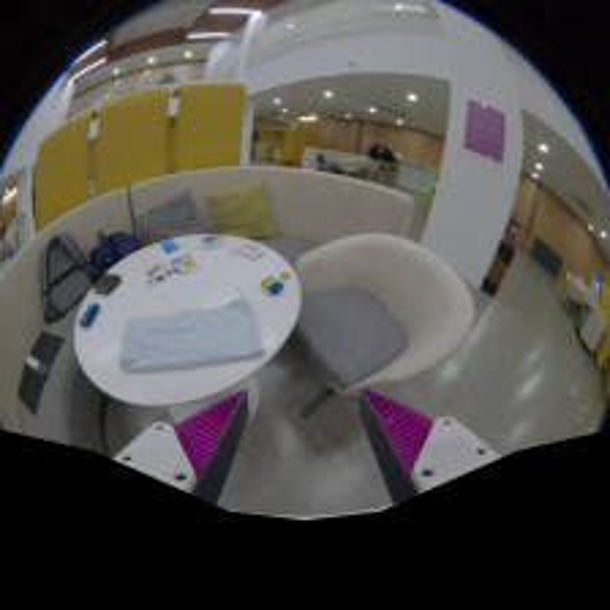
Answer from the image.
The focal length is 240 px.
Q1. I want the one farther from the camera, the point at [393, 328] or the point at [123, 254]. Reply in plain English.
A1. It would be the point at [123, 254].

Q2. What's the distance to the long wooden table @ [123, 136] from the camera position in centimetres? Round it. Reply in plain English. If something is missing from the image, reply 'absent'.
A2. absent

Q3. Give the pixel coordinates of the white tub chair. If something is missing from the image, reply 'absent'.
A3. [368, 300]

Q4. Check which of the grey-blue towel and the point at [464, 437] is farther from the camera. Reply in plain English. If something is missing from the image, reply 'absent'.
A4. The grey-blue towel is the more distant one.

Q5. Locate a round white table with one point. If something is missing from the image, reply 'absent'.
A5. [137, 382]

Q6. I'm trying to figure out if the point at [467, 306] or the point at [412, 151] is closer to the camera. Which? Reply in plain English.
A6. The point at [467, 306] is nearer.

